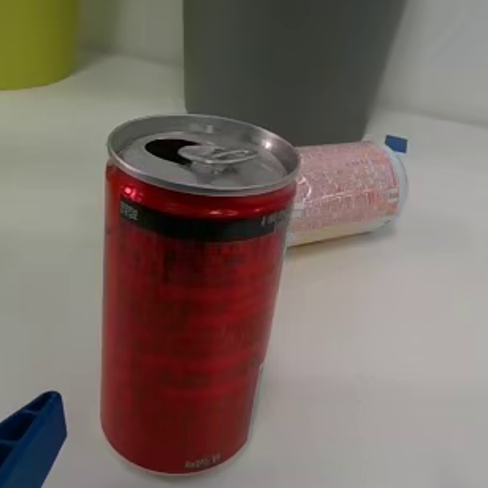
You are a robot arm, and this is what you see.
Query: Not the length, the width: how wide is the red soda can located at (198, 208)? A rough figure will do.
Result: 0.05 meters
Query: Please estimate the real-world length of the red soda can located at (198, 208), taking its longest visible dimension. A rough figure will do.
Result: 0.11 meters end to end.
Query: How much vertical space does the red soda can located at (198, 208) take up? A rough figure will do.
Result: It stands 0.11 meters high.
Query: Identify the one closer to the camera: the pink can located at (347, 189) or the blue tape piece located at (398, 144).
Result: The pink can is the nearer one.
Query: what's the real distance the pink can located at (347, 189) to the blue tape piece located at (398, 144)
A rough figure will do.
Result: Best guess: 0.21 meters.
